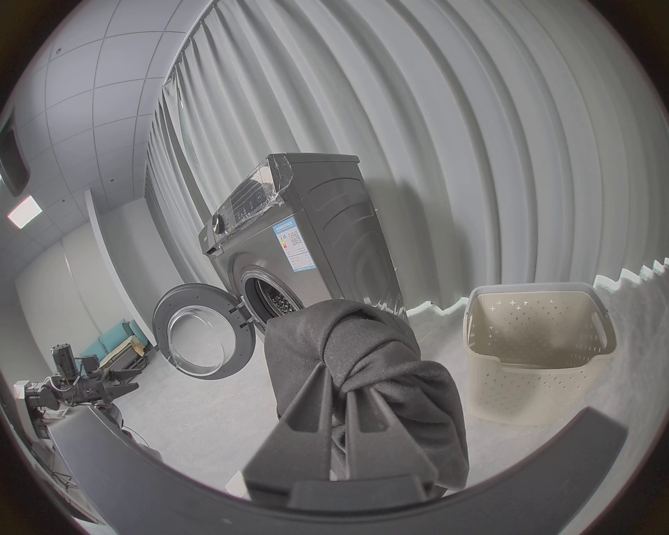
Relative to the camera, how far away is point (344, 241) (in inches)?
17.46

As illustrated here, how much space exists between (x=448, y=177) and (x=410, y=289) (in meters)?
0.583

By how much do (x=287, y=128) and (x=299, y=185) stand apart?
828 mm

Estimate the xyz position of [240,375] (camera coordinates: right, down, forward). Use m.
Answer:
(-0.635, 0.727, 1.009)

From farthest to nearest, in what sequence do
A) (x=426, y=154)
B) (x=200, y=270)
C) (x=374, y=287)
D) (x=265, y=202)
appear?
(x=200, y=270) → (x=426, y=154) → (x=374, y=287) → (x=265, y=202)

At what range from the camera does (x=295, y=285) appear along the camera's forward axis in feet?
1.437

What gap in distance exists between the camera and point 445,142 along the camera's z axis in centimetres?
56.8

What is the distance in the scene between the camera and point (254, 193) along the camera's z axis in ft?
1.137

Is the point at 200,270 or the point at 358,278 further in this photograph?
the point at 200,270

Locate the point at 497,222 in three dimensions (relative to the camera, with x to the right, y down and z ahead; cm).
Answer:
(68.6, -18.6, 59.6)

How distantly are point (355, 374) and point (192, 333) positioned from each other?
84.0 centimetres

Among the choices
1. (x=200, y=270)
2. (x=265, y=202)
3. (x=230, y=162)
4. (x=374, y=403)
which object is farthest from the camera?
(x=200, y=270)

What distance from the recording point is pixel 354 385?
0.230 ft

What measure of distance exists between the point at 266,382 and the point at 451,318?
107.2 cm

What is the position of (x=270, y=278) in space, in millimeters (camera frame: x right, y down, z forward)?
(-184, 34, 494)

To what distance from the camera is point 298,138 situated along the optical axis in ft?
2.738

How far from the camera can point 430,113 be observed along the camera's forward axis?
542 mm

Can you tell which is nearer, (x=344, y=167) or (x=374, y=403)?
(x=374, y=403)

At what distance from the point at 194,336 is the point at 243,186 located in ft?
2.167

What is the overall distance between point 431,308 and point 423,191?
0.641 metres

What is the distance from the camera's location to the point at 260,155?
97.3 cm

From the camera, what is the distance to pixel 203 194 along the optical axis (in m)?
1.336
